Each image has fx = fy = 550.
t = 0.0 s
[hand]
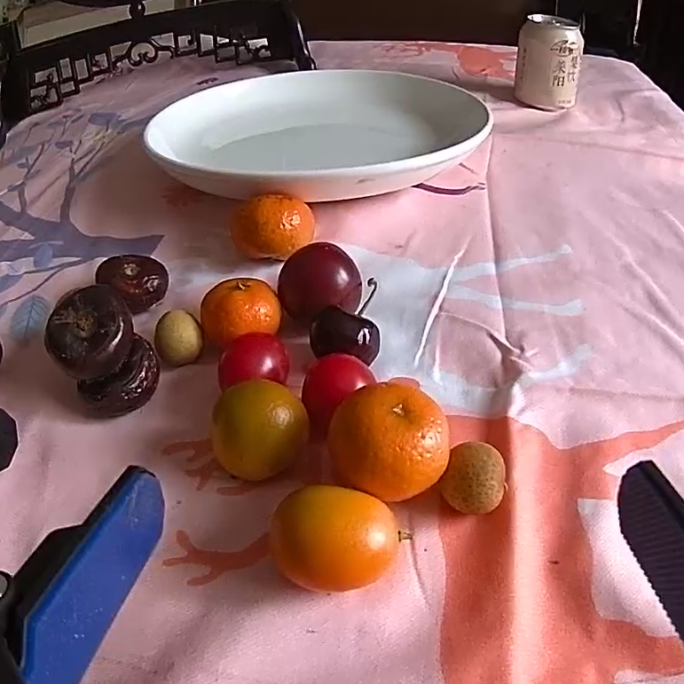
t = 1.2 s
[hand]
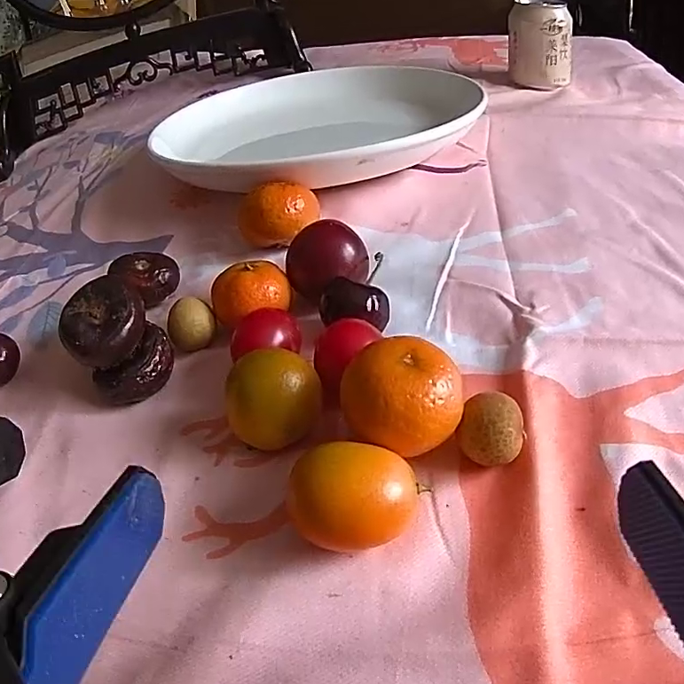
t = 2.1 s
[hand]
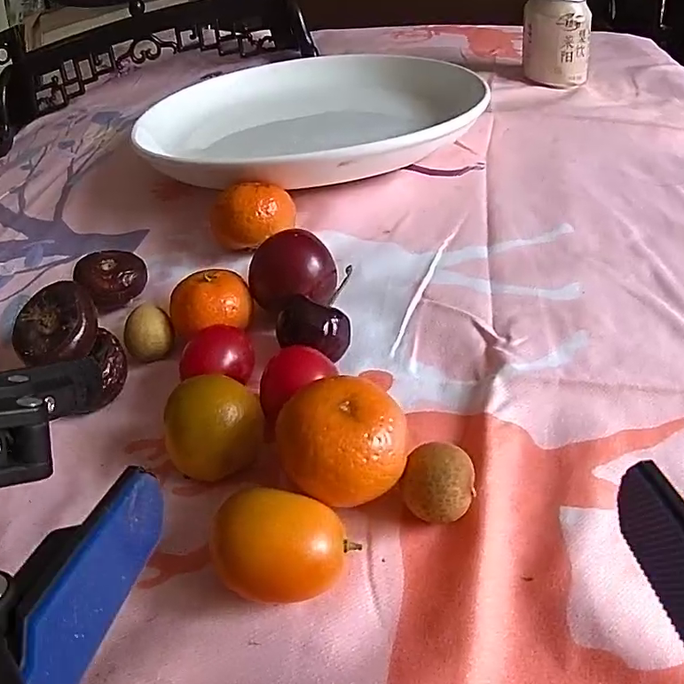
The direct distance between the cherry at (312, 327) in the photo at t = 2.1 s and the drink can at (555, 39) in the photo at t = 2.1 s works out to 386 mm.
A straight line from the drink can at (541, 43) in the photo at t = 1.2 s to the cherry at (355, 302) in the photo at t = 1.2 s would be 384 mm long.
